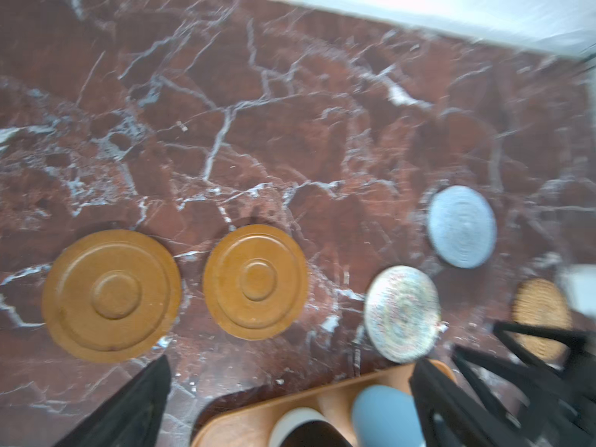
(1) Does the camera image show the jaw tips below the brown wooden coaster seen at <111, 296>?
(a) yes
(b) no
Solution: (a)
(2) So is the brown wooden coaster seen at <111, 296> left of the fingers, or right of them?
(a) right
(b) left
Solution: (b)
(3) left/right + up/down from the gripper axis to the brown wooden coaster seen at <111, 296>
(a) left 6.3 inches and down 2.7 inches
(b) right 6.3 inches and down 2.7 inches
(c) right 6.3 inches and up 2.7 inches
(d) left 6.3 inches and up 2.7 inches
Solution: (a)
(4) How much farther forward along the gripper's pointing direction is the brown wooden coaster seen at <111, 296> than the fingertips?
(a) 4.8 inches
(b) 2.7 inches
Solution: (a)
